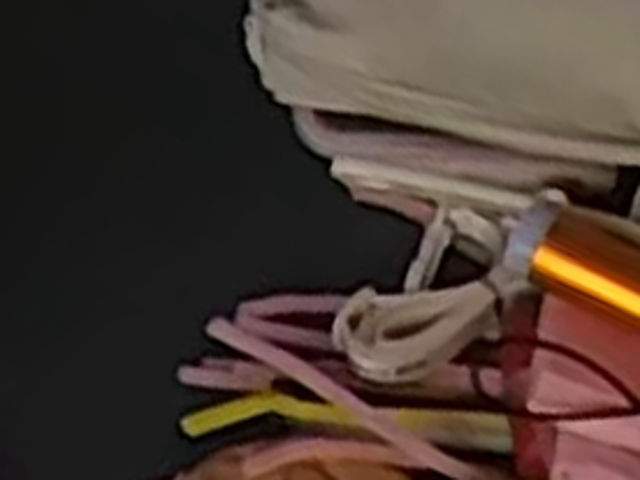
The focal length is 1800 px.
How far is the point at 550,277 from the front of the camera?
64.2cm

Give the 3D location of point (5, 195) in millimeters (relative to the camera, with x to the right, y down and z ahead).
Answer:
(-166, -23, 977)

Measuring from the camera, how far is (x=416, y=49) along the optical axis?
2.239ft

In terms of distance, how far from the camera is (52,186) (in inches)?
38.36

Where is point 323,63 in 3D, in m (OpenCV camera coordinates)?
(0.001, -0.067, 0.690)

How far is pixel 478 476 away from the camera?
2.269 feet

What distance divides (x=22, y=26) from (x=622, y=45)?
0.43 m

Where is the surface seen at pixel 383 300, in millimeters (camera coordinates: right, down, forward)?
(25, 24, 714)

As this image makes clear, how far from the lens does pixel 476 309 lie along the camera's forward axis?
2.340 feet

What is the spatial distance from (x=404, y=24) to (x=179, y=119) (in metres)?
0.28

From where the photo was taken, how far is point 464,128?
27.21 inches

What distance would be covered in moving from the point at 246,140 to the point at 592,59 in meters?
0.29

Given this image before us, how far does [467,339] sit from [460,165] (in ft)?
0.23

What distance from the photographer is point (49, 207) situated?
0.97 m

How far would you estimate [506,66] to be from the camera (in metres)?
0.68

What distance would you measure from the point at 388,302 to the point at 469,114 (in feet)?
0.27

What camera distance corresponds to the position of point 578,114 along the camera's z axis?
0.69 m
